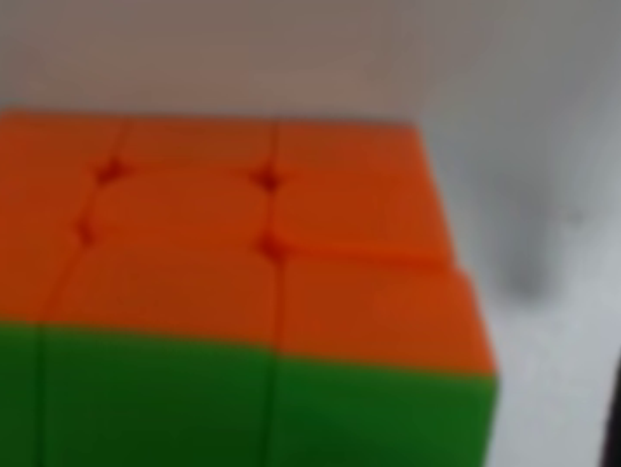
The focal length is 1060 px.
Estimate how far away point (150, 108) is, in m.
0.143
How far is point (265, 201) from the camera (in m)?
0.116
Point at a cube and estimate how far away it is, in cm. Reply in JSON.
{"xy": [162, 330], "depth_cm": 9.0}
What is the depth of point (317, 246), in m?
0.106
